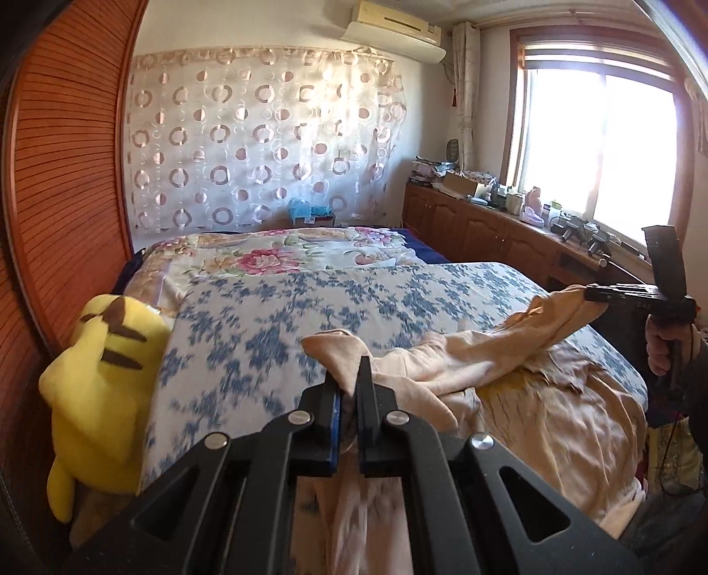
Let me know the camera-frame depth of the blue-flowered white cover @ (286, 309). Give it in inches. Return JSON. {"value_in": 14.1}
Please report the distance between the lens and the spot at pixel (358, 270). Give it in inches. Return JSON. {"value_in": 18.7}
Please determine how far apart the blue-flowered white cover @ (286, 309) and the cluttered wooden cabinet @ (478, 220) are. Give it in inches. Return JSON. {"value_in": 66.0}
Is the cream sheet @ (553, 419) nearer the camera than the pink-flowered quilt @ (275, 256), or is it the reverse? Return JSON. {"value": "cream sheet"}
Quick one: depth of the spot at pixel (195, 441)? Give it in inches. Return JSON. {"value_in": 7.0}
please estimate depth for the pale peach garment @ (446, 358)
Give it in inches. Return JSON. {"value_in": 9.8}
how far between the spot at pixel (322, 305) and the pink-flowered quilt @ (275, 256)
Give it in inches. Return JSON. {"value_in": 34.7}
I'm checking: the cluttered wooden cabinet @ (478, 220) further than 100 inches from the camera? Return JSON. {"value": false}
